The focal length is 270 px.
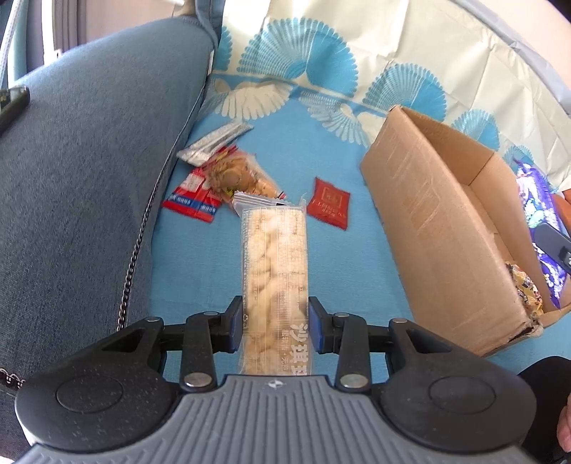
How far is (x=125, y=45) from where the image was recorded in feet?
0.65

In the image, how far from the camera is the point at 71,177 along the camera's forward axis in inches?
4.39

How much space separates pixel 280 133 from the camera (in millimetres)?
426

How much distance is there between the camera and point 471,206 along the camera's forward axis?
0.20 meters

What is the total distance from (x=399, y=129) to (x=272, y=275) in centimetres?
29.0

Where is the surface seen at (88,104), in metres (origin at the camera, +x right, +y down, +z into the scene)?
(-0.131, -0.093, 0.131)

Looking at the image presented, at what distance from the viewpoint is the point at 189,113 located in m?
0.35

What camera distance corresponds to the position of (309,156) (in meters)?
0.40

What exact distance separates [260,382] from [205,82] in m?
0.53

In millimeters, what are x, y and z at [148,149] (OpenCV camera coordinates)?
(-115, -80, 208)

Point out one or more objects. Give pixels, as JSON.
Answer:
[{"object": "purple bar", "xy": [539, 214]}]

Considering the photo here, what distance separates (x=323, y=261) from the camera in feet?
0.93

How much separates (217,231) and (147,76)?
180 millimetres

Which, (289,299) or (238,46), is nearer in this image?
(289,299)

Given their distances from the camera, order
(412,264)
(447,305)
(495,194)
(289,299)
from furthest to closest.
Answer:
(495,194)
(412,264)
(447,305)
(289,299)

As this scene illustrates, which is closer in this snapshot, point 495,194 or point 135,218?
point 135,218

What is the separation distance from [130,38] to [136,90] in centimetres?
14.2

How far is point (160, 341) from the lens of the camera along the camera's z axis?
8.2cm
